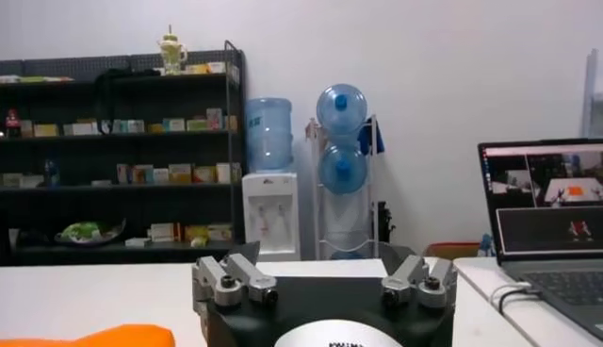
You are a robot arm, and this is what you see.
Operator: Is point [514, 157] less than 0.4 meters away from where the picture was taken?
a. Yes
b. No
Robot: b
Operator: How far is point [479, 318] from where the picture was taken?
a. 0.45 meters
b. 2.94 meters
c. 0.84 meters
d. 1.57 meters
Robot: a
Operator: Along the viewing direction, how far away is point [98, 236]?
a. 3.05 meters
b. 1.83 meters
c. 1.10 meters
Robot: b
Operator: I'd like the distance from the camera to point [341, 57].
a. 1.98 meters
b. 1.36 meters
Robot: a
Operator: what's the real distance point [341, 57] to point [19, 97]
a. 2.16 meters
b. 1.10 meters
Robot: a
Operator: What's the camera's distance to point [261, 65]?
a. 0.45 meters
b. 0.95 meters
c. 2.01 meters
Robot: c
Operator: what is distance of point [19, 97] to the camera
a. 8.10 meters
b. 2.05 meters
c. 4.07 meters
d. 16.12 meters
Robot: b
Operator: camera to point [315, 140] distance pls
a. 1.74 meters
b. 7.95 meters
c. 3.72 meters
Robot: a
